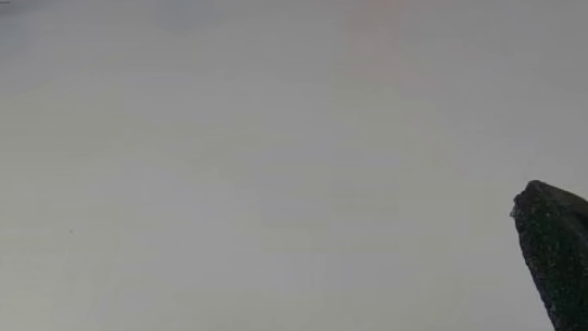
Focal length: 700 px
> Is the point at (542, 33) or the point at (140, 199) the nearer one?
the point at (140, 199)
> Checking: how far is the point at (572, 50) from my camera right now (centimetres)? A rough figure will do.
approx. 47 centimetres
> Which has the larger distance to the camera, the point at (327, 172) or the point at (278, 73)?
the point at (278, 73)
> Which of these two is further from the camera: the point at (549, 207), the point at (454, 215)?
the point at (454, 215)
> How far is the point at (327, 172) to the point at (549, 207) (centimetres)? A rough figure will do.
approx. 24 centimetres
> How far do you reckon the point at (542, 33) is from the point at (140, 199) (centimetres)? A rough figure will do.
approx. 30 centimetres
